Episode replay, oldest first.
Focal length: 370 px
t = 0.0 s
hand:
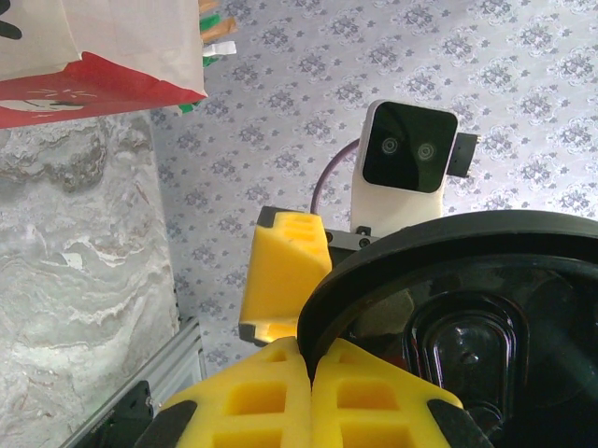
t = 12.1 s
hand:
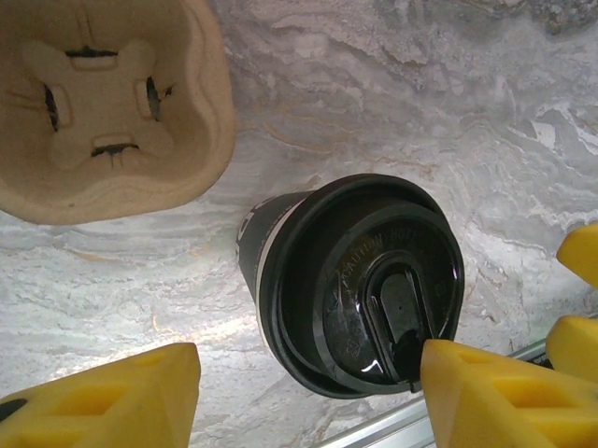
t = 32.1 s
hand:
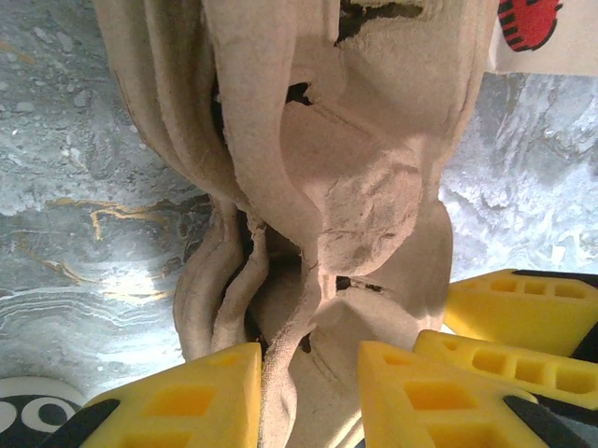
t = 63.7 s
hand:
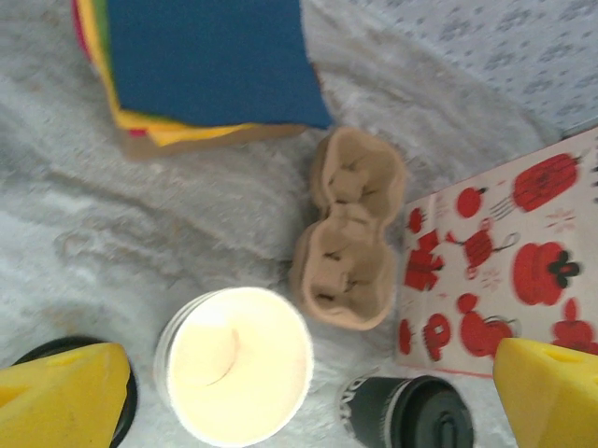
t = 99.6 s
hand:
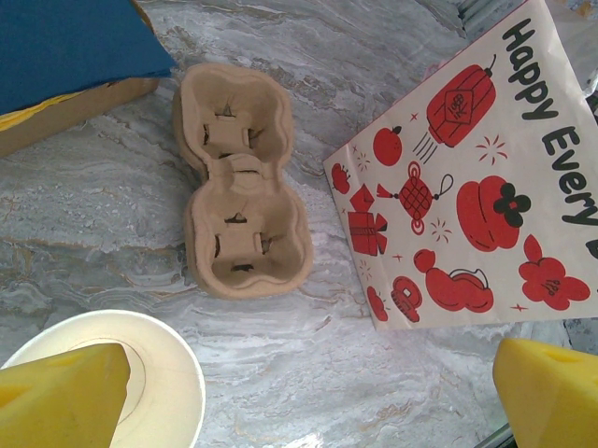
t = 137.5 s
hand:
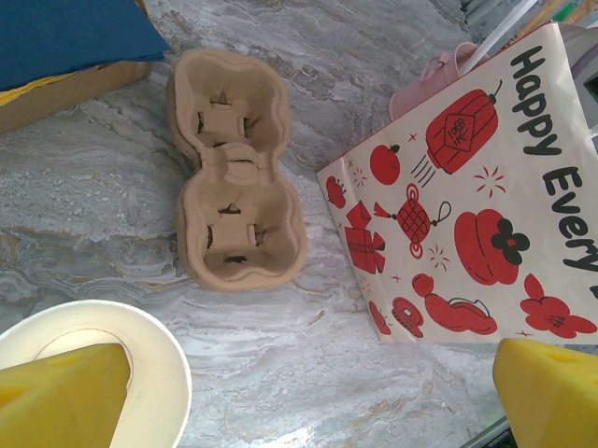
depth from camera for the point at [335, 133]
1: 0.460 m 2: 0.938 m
1
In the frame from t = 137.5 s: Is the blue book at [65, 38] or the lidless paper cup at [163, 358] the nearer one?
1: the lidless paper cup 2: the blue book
1
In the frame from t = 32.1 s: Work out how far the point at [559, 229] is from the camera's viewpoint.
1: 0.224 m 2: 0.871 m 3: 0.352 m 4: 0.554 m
3
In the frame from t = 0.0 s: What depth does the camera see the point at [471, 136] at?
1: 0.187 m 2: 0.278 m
1
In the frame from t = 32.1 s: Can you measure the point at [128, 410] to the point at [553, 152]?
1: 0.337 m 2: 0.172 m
1
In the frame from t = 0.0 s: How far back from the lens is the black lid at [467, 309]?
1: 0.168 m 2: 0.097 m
2
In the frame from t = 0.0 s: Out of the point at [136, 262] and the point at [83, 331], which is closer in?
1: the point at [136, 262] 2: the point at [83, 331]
2
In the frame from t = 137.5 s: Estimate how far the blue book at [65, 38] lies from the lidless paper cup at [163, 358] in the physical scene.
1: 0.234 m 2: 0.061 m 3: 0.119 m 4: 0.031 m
1
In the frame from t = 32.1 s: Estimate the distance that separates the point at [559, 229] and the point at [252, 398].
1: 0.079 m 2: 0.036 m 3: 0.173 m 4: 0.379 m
4
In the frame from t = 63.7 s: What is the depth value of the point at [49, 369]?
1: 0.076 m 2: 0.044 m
1
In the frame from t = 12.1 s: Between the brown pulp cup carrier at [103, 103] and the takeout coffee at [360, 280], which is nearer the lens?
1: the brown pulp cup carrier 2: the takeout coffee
2
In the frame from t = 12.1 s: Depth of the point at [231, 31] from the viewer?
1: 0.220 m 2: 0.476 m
1
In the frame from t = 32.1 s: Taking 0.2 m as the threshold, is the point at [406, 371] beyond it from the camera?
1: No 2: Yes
1
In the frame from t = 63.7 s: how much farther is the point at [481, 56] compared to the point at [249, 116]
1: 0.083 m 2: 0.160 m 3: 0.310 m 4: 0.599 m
3
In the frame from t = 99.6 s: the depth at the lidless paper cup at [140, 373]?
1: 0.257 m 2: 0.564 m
1
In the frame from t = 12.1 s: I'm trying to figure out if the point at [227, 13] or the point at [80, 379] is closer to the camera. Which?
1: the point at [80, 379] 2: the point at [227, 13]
1
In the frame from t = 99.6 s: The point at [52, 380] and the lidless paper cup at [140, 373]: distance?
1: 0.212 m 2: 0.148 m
1
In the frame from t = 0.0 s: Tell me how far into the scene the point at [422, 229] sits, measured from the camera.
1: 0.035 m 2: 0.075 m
2
